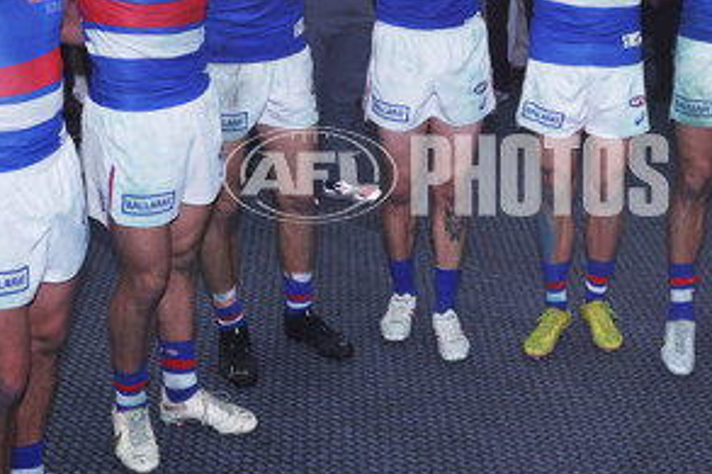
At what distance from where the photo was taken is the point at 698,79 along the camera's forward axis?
3281mm

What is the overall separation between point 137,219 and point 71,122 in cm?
204

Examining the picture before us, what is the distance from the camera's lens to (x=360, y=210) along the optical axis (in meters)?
4.93

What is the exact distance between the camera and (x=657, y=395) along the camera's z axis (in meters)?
3.38

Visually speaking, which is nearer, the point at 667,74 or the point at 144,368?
the point at 144,368

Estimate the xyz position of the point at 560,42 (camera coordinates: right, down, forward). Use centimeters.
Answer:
(62, -59, 330)

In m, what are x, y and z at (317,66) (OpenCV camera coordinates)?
(-0.17, -0.74, 4.74)

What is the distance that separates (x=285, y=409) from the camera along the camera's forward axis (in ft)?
11.1

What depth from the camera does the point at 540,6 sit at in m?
3.35

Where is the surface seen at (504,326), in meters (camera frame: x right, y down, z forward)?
(0.52, 0.31, 3.84)

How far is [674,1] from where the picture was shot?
6064 mm

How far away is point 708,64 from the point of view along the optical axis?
3.26 m

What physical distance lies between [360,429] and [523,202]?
204cm

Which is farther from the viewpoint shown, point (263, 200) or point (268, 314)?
point (263, 200)

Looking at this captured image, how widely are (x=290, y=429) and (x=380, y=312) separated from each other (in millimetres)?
811

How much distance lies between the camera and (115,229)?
284 centimetres

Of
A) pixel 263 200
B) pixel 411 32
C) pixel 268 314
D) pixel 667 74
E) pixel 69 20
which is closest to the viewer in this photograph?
pixel 69 20

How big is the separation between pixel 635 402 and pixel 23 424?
5.77 ft

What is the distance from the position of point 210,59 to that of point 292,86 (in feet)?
0.83

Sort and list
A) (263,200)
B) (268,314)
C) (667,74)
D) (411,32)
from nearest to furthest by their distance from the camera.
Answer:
1. (411,32)
2. (268,314)
3. (263,200)
4. (667,74)

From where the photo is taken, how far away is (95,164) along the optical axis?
2.83 m

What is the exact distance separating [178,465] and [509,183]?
2.64 meters

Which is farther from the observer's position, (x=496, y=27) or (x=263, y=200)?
(x=496, y=27)
